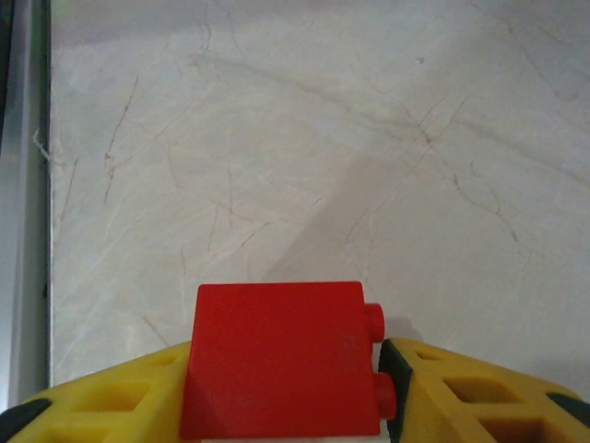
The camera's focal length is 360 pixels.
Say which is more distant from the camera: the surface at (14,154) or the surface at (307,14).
surface at (307,14)
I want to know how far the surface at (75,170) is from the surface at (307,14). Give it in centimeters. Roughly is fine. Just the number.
15
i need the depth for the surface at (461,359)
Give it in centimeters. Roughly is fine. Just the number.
8
